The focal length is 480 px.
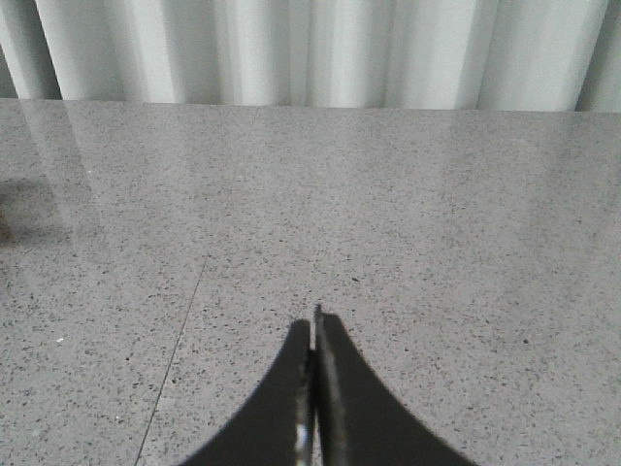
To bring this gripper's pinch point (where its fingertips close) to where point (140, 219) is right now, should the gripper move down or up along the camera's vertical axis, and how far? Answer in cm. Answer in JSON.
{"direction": "up", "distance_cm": 3.4}

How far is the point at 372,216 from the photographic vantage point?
0.449 metres

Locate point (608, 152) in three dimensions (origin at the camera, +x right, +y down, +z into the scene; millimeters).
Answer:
(353, -80, 564)

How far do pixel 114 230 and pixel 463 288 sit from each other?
0.986ft

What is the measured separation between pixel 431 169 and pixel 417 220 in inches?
4.17

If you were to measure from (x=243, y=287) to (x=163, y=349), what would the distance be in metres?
0.076

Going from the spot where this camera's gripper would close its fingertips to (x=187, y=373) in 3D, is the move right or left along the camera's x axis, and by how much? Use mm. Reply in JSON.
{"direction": "left", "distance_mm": 79}

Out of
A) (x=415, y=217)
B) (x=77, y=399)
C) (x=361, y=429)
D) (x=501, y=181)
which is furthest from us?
(x=501, y=181)

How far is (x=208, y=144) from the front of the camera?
1.867 ft

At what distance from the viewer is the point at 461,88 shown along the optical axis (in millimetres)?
657

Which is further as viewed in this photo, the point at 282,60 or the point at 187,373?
the point at 282,60

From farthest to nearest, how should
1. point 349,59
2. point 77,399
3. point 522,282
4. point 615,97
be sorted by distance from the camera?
point 615,97 > point 349,59 > point 522,282 > point 77,399

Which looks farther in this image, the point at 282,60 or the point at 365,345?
the point at 282,60

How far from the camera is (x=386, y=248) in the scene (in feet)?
1.347

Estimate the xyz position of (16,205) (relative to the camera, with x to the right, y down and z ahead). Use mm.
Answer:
(-276, -16, 458)

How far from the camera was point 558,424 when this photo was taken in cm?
27.9

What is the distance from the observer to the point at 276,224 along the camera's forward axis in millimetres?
437

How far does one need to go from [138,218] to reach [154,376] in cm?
18.1

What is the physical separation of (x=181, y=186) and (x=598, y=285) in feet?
1.253

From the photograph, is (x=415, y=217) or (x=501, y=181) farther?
(x=501, y=181)

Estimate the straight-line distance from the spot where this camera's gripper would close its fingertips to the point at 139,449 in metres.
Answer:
0.198

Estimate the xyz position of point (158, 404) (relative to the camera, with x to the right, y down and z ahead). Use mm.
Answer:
(-88, 108, 286)

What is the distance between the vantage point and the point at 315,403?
0.091m

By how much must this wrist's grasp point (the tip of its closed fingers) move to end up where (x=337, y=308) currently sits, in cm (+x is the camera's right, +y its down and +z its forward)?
(1.9, 3.2, 23.4)

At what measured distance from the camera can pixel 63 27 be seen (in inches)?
24.75

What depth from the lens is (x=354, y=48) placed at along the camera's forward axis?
62.3cm

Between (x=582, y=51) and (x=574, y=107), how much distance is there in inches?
3.23
